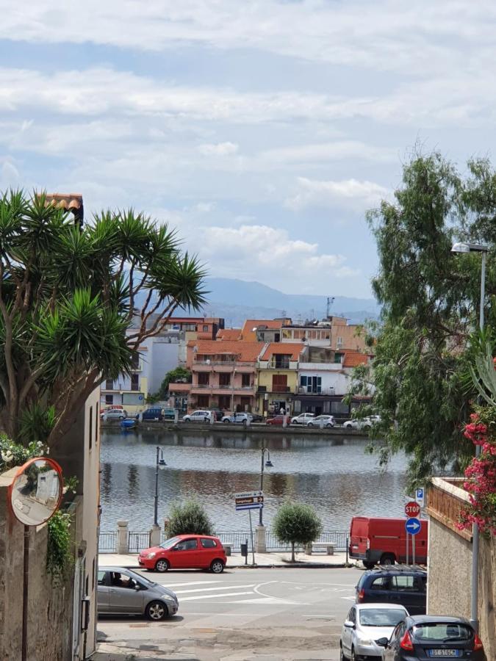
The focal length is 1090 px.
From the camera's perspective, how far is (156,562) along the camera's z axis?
4166 centimetres

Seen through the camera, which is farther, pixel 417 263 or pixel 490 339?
pixel 417 263

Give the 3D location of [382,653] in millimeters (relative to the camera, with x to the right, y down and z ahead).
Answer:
(2468, 5928, 19922)

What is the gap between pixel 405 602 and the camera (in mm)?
28438

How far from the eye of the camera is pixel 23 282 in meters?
21.2

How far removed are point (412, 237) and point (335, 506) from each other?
47598mm

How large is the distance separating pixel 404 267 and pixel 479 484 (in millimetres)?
14966

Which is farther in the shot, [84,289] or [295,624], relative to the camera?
[295,624]

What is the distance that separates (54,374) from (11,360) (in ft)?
3.08

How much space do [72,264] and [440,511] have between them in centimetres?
953

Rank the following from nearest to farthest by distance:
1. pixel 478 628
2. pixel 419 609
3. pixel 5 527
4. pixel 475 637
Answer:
pixel 5 527 < pixel 475 637 < pixel 478 628 < pixel 419 609

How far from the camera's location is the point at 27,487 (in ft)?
43.1

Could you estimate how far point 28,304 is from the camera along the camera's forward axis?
21.9 m

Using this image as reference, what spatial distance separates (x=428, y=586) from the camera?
25.9 metres

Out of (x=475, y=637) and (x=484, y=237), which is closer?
(x=475, y=637)

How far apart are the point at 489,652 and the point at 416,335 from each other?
41.4ft

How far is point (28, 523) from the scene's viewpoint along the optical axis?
43.4 ft

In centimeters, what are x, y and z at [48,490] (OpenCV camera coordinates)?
(-254, 204, 1380)

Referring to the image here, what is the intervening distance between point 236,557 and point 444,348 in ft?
65.1

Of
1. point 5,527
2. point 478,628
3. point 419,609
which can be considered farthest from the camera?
point 419,609

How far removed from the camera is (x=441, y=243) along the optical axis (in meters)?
30.4

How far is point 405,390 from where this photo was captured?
2919 cm

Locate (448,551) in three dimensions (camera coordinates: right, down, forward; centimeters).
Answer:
(425, 467, 2297)
